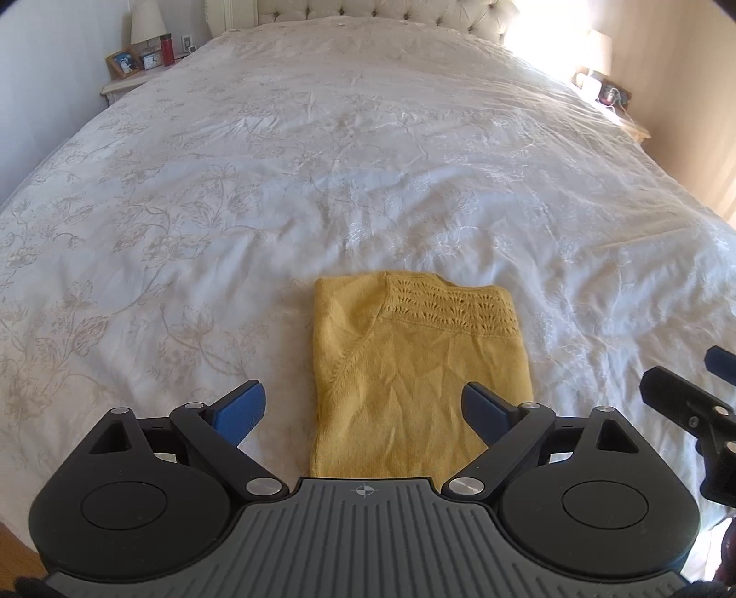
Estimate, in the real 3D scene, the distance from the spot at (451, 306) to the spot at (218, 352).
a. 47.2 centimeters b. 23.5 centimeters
b.
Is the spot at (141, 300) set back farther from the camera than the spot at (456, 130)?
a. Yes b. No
b.
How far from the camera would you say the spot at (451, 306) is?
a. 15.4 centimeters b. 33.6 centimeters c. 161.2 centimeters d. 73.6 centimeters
b.
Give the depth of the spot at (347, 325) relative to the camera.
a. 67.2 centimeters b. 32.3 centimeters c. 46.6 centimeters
b.
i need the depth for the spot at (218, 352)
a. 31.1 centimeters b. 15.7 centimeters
a.
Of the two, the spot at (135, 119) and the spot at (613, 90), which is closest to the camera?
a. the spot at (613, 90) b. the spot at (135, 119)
b.
